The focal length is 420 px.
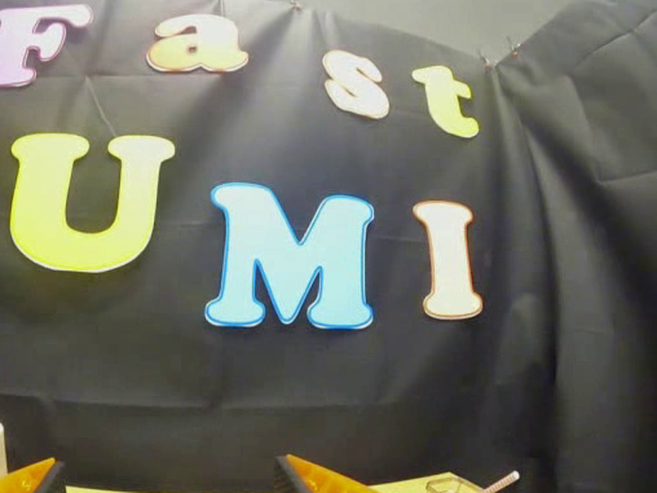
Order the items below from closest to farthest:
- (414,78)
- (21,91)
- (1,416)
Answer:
(1,416) → (21,91) → (414,78)

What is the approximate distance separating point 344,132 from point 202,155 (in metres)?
0.321

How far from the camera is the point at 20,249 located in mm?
570

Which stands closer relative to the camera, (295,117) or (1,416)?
(1,416)

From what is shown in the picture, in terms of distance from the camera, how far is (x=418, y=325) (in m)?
0.843

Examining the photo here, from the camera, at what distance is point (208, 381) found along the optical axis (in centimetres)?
64.9

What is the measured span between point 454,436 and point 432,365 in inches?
8.10

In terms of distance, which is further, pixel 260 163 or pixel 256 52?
pixel 256 52

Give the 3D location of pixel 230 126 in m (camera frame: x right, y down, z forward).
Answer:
(-0.176, -0.275, 0.797)

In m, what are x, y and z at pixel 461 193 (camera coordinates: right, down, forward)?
(0.330, -0.150, 0.995)

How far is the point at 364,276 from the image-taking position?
2.678ft

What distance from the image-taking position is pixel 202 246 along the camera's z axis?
0.701 metres

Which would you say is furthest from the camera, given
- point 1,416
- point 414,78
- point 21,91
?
point 414,78

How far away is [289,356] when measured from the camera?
715mm

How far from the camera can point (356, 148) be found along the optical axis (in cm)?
89.9

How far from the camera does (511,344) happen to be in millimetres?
944

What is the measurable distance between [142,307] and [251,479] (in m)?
0.405

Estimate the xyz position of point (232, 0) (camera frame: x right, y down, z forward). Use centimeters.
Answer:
(-17.4, -76.0, 94.2)

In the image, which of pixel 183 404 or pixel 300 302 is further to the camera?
pixel 300 302

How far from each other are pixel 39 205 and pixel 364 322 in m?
0.638

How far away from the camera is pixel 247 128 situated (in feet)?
2.653

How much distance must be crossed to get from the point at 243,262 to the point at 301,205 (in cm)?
17.4

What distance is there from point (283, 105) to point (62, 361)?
2.368ft
